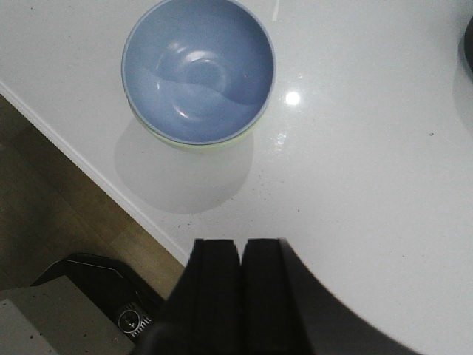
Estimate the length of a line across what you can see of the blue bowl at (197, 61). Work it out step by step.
Actual size ≈ 13.2 cm
Edge pixels: (122, 72), (273, 72)
Size in the image = 273 - 122 = 151 px
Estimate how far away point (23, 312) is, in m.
0.65
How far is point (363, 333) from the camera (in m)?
0.07
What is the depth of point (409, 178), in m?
0.37
